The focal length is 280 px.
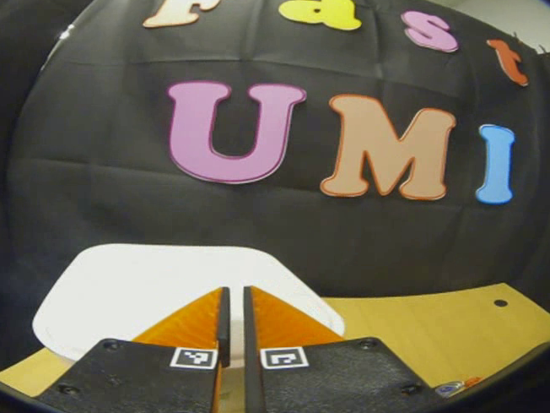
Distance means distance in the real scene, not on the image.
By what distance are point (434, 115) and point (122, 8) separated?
97.2cm

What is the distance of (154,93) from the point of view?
54.7 centimetres

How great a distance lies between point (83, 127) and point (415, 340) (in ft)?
3.304

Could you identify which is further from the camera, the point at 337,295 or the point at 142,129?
the point at 337,295

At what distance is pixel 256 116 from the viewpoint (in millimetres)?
562

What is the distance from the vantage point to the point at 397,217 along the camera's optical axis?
2.015 ft

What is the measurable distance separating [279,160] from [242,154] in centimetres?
8.5

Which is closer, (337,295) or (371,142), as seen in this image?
(371,142)

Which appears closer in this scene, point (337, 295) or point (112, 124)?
point (112, 124)

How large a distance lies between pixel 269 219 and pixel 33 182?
0.674m

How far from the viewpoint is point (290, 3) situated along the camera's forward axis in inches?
20.96

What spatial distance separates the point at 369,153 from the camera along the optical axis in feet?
1.889

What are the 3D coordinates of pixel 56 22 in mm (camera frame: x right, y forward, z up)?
(-644, 391, 622)

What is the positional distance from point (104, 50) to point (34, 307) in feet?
3.198

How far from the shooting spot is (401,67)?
1.778 ft

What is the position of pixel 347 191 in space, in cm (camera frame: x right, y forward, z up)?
(17.1, 60.1, 3.7)

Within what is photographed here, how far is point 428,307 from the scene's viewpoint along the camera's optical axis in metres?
0.610

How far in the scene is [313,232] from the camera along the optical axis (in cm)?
63.2

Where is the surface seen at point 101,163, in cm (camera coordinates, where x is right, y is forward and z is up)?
(-43.5, 55.8, 11.6)

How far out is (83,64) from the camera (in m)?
0.493

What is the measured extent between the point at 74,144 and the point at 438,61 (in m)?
1.030
